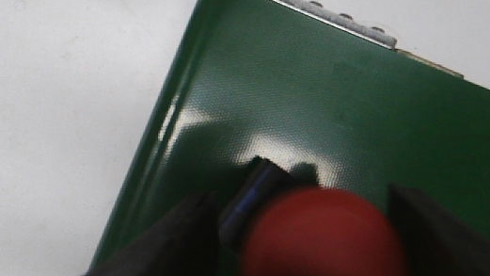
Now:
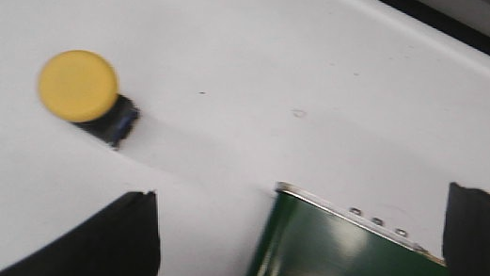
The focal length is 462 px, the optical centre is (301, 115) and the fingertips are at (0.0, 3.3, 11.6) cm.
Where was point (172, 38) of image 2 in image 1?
out of view
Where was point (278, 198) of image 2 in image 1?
out of view
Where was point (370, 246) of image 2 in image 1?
[331, 43]
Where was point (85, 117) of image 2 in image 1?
out of view
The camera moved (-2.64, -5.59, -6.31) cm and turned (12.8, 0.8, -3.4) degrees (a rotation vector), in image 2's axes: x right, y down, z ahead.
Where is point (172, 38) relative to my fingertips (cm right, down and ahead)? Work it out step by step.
Match in image 1: out of view, so can't triangulate
Estimated depth ≈ 33.0 cm
Right of the camera = (x − centre x) × depth ÷ focal length = (172 − 301) × 33.0 ÷ 462 = -9.2 cm
Down from the camera = (y − centre y) × depth ÷ focal length = (38 − 115) × 33.0 ÷ 462 = -5.5 cm
From the fingertips = (right, down, depth) − fingertips = (-9.2, -5.5, 33.0) − (0.0, 3.3, 11.6) = (-9.2, -8.8, 21.4) cm
Between the fingers? no
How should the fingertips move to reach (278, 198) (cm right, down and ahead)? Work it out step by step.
Match in image 1: out of view, so can't triangulate
Estimated depth ≈ 25.3 cm
Right of the camera = (x − centre x) × depth ÷ focal length = (278 − 301) × 25.3 ÷ 462 = -1.3 cm
Down from the camera = (y − centre y) × depth ÷ focal length = (198 − 115) × 25.3 ÷ 462 = 4.5 cm
From the fingertips = (right, down, depth) − fingertips = (-1.3, 4.5, 25.3) − (0.0, 3.3, 11.6) = (-1.3, 1.2, 13.7) cm
Between the fingers? no
